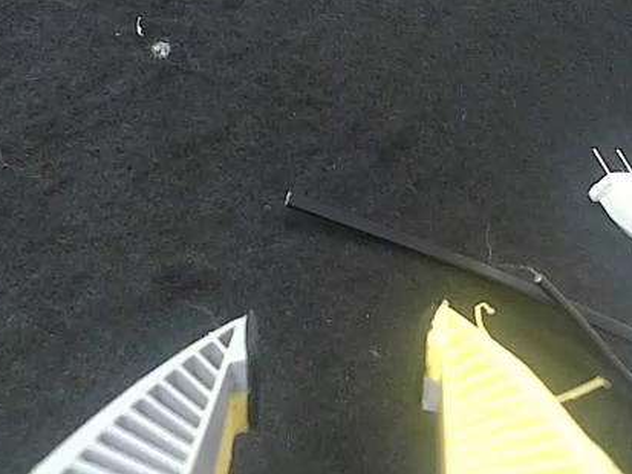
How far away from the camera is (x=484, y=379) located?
114 mm

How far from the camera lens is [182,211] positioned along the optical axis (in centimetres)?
20.6

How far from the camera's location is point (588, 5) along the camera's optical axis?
0.310m

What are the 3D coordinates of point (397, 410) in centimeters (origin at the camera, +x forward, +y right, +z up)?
(19.8, 2.3, -4.9)

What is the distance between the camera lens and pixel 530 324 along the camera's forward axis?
8.78 inches

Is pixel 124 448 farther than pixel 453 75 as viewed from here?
No

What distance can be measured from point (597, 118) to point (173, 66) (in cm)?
16.7

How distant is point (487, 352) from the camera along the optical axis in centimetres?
12.1

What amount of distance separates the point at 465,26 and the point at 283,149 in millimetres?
106

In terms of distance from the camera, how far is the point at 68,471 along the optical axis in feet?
0.322

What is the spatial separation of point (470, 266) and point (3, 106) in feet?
0.494

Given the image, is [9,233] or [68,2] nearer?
[9,233]

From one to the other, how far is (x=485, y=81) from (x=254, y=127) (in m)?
0.098

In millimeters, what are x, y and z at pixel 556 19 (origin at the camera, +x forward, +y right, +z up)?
(299, 104, 95)

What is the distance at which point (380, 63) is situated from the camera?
257mm

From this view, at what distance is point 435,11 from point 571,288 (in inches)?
4.84

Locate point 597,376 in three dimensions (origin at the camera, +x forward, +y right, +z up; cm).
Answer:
(22.1, 8.9, -4.4)

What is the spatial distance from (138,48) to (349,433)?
139 millimetres

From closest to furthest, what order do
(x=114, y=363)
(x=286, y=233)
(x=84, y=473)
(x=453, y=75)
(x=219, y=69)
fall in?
1. (x=84, y=473)
2. (x=114, y=363)
3. (x=286, y=233)
4. (x=219, y=69)
5. (x=453, y=75)

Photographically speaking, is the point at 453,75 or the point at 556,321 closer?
the point at 556,321

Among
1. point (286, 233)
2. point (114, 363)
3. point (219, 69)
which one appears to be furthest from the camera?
point (219, 69)

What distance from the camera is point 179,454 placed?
0.103 metres

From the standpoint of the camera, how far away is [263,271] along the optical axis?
0.673 feet
